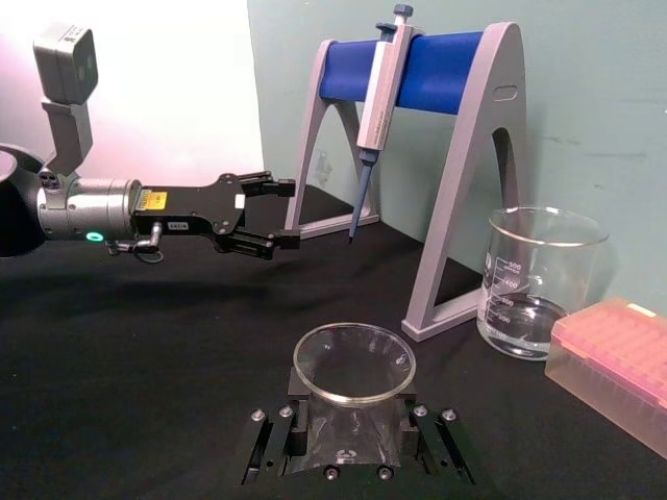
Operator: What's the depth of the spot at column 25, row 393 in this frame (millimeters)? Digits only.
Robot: 340
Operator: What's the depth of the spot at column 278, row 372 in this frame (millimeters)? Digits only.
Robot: 356
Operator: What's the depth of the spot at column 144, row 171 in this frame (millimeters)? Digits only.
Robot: 997
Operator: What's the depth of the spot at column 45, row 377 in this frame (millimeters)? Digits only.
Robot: 356
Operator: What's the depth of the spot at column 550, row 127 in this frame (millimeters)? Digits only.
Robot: 391
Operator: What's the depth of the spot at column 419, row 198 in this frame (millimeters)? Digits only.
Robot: 587
